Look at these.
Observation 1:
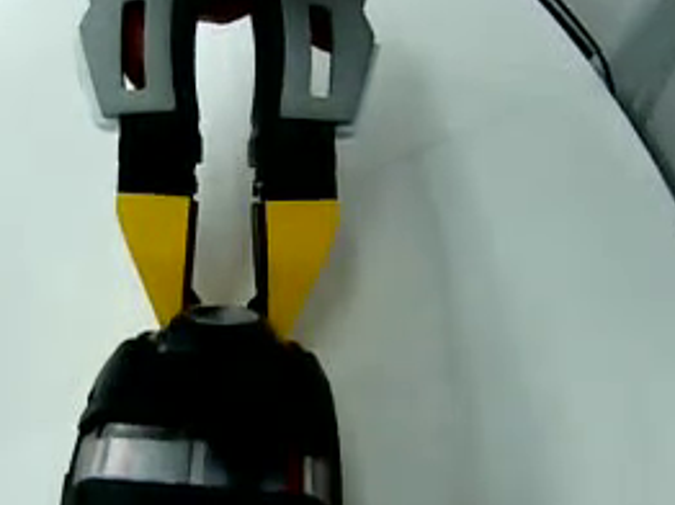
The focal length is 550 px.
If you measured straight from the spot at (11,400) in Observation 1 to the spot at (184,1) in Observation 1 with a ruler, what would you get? About 14.3 cm
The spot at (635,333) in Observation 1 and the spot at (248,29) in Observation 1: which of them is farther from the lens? The spot at (248,29) in Observation 1
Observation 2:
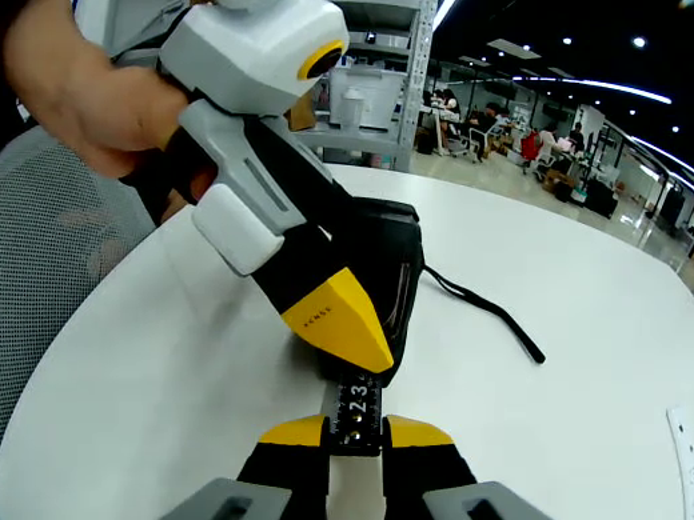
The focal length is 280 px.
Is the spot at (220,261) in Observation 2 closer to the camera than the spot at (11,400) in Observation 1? No
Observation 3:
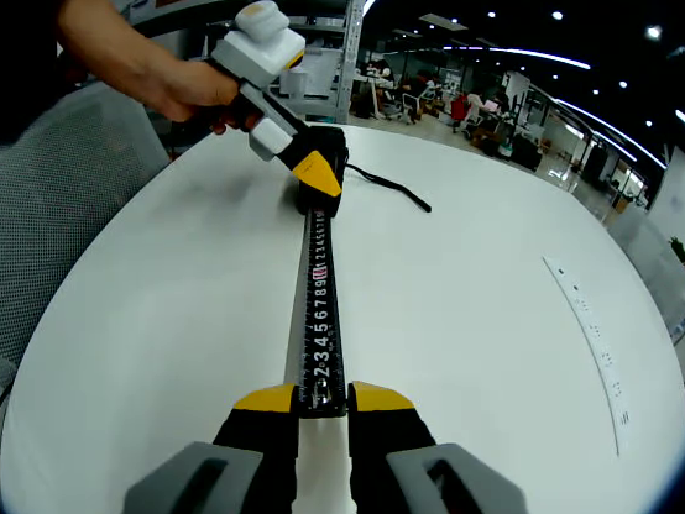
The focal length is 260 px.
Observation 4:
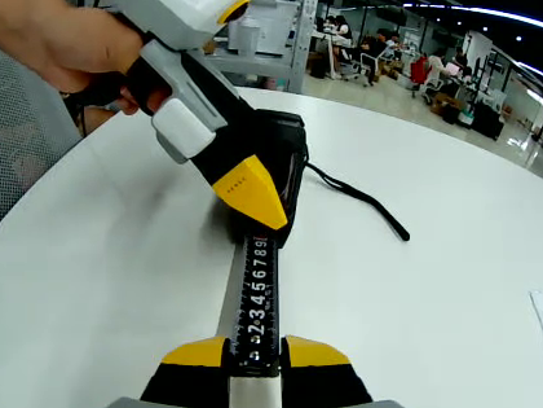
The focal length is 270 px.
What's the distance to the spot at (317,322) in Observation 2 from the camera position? About 10.5 cm
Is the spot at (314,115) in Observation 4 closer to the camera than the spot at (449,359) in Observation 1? No
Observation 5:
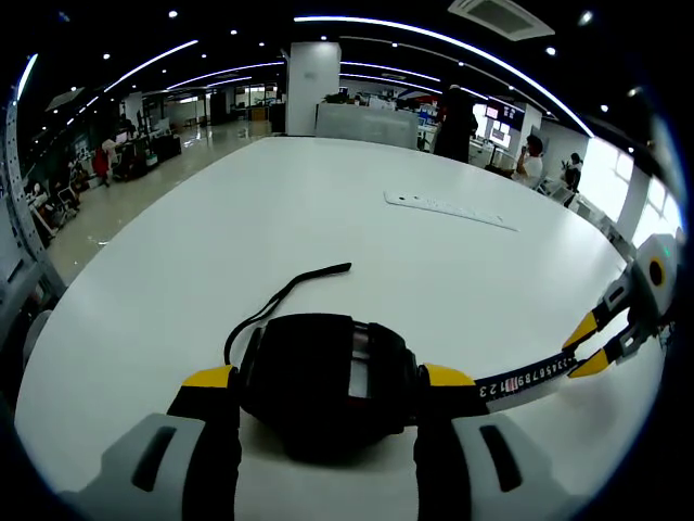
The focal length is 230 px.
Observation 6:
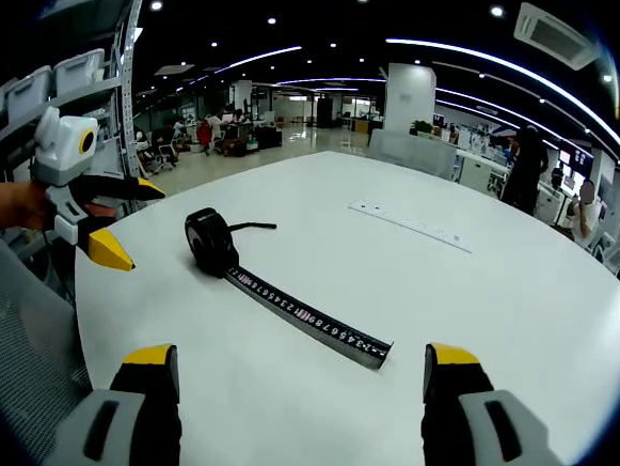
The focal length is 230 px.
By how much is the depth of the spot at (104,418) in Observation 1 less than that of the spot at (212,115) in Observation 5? 426.7 cm
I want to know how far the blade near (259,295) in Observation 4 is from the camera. About 13.9 cm
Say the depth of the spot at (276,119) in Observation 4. About 18.2 cm
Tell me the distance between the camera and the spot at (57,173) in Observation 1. About 22.9 cm
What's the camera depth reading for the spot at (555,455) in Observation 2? About 10.6 cm
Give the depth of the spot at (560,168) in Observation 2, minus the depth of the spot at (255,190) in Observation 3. 332.9 cm
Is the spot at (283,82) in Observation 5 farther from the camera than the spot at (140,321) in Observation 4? Yes
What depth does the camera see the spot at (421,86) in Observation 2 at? About 78.8 cm
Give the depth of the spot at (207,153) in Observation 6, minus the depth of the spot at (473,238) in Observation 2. 445.7 cm
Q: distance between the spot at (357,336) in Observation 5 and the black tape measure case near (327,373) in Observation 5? About 2.2 cm
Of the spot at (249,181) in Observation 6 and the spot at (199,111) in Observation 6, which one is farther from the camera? The spot at (199,111) in Observation 6
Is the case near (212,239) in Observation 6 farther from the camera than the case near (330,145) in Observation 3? Yes
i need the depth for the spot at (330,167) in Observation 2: About 47.9 cm
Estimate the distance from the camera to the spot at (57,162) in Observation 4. About 25.5 cm
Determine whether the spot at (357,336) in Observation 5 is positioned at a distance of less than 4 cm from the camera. No
